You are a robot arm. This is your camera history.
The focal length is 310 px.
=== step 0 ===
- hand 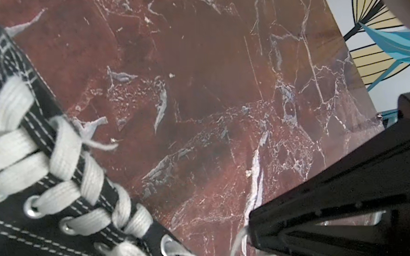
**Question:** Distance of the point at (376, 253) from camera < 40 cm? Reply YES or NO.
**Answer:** YES.

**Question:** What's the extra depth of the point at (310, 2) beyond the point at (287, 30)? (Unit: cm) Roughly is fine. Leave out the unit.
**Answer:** 8

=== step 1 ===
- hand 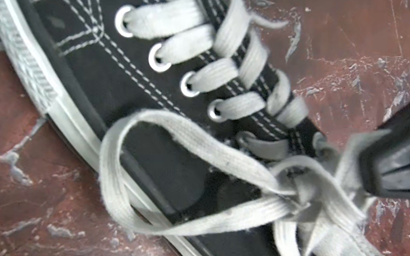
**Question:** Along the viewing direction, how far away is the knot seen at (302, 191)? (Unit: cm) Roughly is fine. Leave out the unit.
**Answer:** 12

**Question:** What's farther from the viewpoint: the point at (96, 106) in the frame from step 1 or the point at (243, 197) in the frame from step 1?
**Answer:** point at (243, 197) in the frame from step 1

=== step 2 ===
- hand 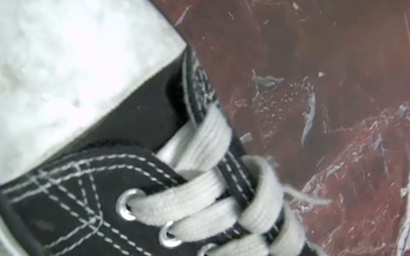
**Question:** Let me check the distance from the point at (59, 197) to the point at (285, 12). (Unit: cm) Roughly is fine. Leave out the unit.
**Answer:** 17

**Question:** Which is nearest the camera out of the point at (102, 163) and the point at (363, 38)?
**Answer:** point at (102, 163)

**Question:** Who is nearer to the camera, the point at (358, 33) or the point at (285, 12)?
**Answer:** point at (285, 12)

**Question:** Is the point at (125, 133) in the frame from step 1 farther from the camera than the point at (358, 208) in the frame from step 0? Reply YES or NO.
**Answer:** NO.

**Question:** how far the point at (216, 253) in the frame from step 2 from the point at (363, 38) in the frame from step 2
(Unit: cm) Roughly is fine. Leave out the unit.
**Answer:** 20

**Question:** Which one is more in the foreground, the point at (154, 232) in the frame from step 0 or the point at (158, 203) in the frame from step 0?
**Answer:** point at (154, 232) in the frame from step 0

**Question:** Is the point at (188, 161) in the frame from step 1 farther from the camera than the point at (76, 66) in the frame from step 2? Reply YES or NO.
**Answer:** YES.

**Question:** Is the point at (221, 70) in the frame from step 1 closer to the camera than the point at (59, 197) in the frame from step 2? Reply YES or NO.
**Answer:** NO.

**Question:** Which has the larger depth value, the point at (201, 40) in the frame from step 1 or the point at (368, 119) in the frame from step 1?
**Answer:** point at (368, 119) in the frame from step 1

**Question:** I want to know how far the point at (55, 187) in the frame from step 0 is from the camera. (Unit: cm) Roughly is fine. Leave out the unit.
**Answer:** 11

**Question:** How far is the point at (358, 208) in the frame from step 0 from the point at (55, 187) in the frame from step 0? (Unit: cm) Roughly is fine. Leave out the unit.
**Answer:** 12

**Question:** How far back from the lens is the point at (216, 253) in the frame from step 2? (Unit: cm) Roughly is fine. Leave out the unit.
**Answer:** 10

